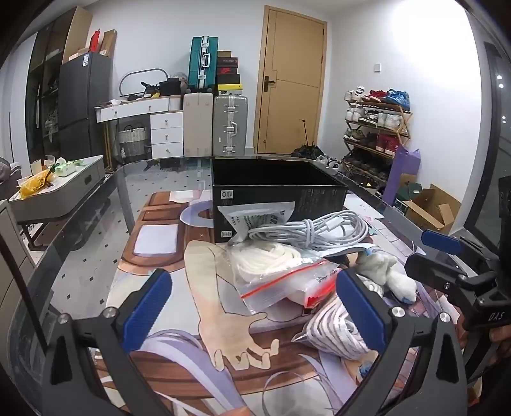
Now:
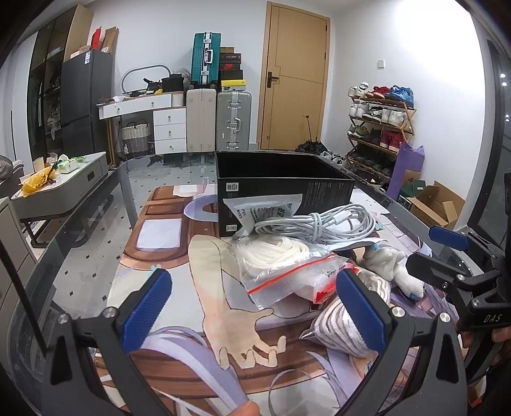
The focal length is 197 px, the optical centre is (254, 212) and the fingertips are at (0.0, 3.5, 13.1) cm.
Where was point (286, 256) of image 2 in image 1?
[278, 262]
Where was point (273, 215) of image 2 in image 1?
[267, 222]
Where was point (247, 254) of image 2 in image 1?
[241, 260]
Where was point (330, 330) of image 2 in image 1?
[321, 333]
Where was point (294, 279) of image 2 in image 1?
[287, 285]
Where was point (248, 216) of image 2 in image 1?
[242, 223]
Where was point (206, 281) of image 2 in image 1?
[202, 286]
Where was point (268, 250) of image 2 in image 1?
[261, 256]
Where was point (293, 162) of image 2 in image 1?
[287, 169]
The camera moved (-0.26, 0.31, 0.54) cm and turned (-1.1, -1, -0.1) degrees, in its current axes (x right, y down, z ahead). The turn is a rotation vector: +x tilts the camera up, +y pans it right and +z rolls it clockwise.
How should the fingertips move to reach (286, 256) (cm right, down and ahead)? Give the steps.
In image 1: (278, 262)
Lens distortion: small
With the camera's turn undone = (278, 262) rotated by (1.1, 1, 0.1) degrees = (281, 258)
Parallax in x = 281 − 286 = -5 px, too small to triangulate
Estimated depth ≈ 14.4 cm
Right of the camera = (x − centre x) × depth / focal length = (286 − 254) × 14.4 / 197 = 2.3 cm
Down from the camera = (y − centre y) × depth / focal length = (256 − 212) × 14.4 / 197 = 3.2 cm
Offset = (right, down, depth) − fingertips = (2.3, 3.2, 14.4) − (0.0, 3.5, 13.1) = (2.3, -0.3, 1.3) cm
Would closing now pinch that exact spot? maybe
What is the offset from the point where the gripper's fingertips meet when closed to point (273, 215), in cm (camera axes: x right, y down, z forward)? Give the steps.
In image 1: (267, 222)
Lens distortion: small
With the camera's turn undone = (267, 222) rotated by (1.1, 1, 0.1) degrees = (270, 218)
Parallax in x = 270 − 273 = -3 px, too small to triangulate
Estimated depth ≈ 18.4 cm
Right of the camera = (x − centre x) × depth / focal length = (273 − 254) × 18.4 / 197 = 1.8 cm
Down from the camera = (y − centre y) × depth / focal length = (215 − 212) × 18.4 / 197 = 0.3 cm
Offset = (right, down, depth) − fingertips = (1.8, 0.3, 18.4) − (0.0, 3.5, 13.1) = (1.8, -3.2, 5.3) cm
Would closing now pinch that exact spot? no
